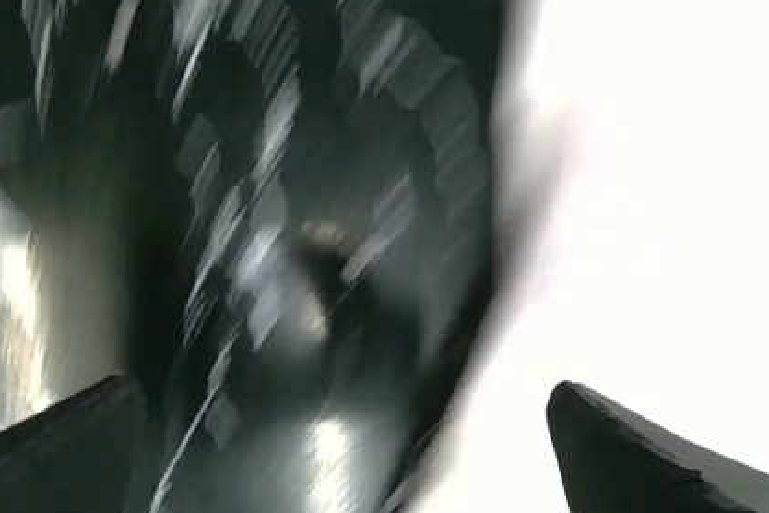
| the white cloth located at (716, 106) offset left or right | right: 11.2 centimetres |
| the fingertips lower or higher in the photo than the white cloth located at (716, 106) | lower |
